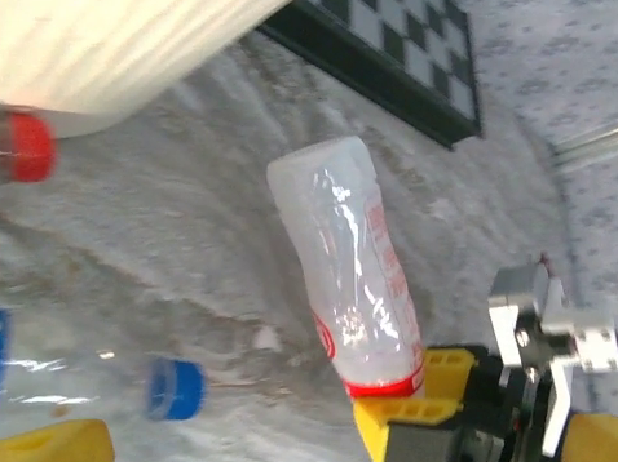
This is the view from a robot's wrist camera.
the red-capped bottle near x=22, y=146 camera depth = 9.1 inches.
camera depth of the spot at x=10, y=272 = 9.8 inches.
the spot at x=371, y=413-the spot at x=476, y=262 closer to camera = The spot at x=371, y=413.
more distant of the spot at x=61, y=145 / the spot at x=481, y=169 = The spot at x=481, y=169.
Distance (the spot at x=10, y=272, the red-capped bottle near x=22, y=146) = 2.5 inches.
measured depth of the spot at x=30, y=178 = 9.5 inches.
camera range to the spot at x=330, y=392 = 14.5 inches.
